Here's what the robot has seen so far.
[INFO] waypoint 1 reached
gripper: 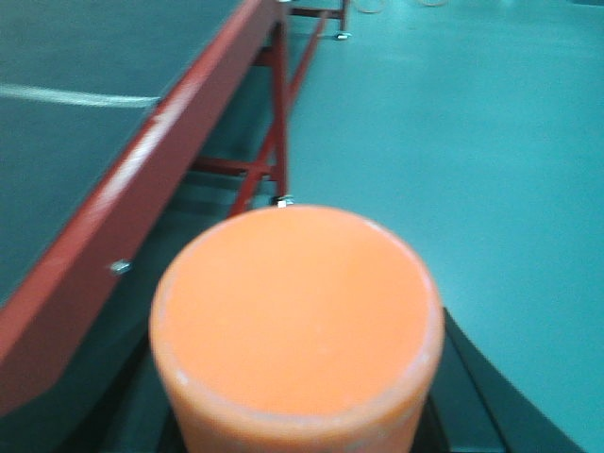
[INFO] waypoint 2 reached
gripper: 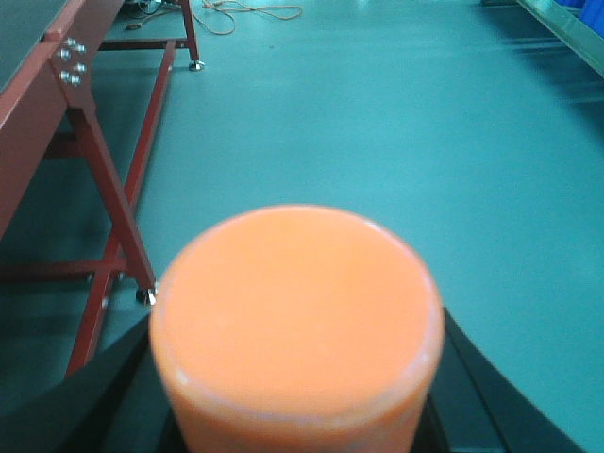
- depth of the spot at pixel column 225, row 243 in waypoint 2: 3.8 inches.
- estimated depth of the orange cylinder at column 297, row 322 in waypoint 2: 3.2 inches.
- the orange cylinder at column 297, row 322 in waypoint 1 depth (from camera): 3.2 inches.
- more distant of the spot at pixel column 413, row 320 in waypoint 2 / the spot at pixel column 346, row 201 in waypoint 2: The spot at pixel column 346, row 201 in waypoint 2.
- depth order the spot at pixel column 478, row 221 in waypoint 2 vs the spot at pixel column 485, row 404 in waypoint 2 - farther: The spot at pixel column 478, row 221 in waypoint 2.
